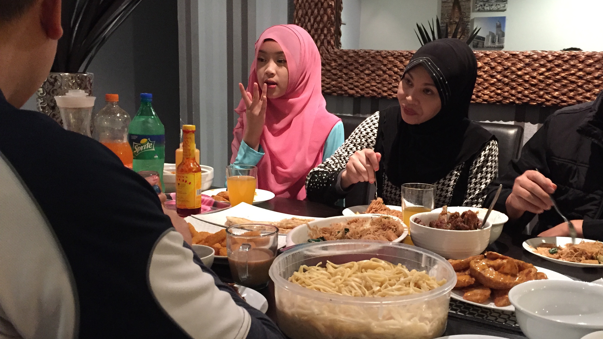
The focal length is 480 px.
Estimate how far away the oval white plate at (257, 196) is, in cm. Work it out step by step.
Edge pixels: (202, 194), (274, 194)
Real span across the view ≈ 27.4 cm
Apparent span = 274 - 202 = 72 px
Depth = focal length * real span / apparent span = 480 * 27.4 / 72 = 182.7 cm
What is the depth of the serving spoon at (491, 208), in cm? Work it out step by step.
Edge pixels: (502, 184), (480, 228)
Real span across the view ≈ 12.5 cm
Apparent span = sqrt((502 - 480)^2 + (228 - 184)^2) = 49 px
Depth = focal length * real span / apparent span = 480 * 12.5 / 49 = 122.4 cm
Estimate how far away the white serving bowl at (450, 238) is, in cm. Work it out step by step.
Edge pixels: (410, 225), (488, 243)
Real span across the view ≈ 18.9 cm
Apparent span = sqrt((488 - 410)^2 + (243 - 225)^2) = 80 px
Depth = focal length * real span / apparent span = 480 * 18.9 / 80 = 113.4 cm
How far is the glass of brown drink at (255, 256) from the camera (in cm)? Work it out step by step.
Edge pixels: (252, 223), (252, 288)
Real span across the view ≈ 13.2 cm
Apparent span = 288 - 223 = 65 px
Depth = focal length * real span / apparent span = 480 * 13.2 / 65 = 97.5 cm
